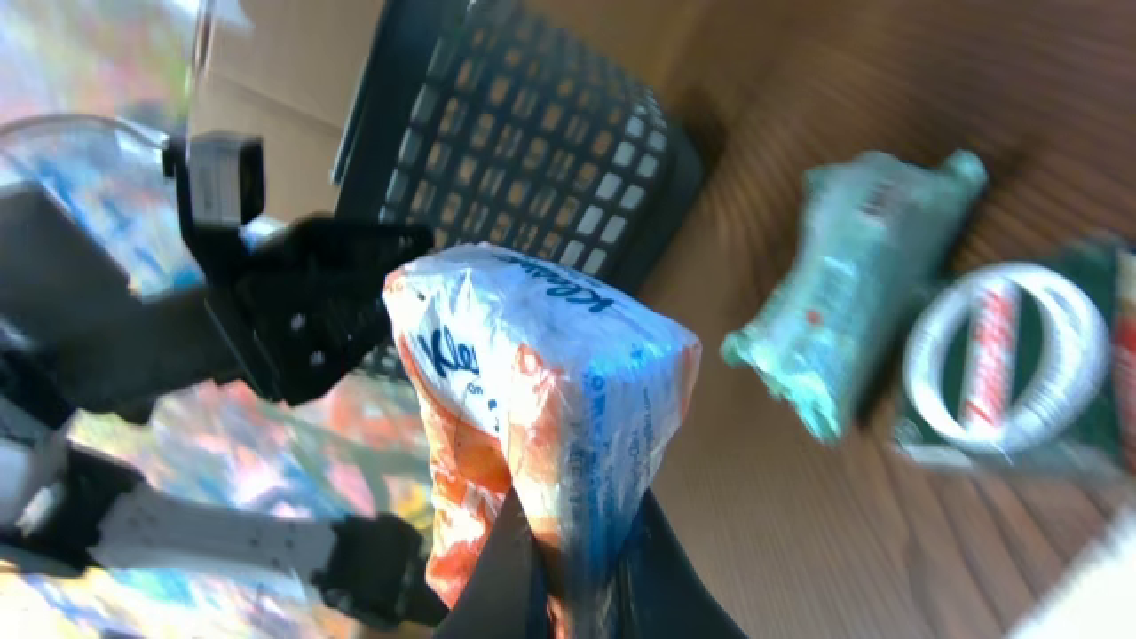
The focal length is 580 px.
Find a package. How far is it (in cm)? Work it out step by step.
Location: (884, 210)
Edge pixels: (775, 394), (904, 163)
Span in the image = sqrt((904 - 775)**2 + (394 - 163)**2) = 265 px
Actual span ~ 11.2 cm
Distance = focal length * actual span / span in the image = 580 * 11.2 / 265 = 24.5 cm
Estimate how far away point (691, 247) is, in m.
0.47
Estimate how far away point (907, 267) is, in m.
0.23
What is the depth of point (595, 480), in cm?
7.2
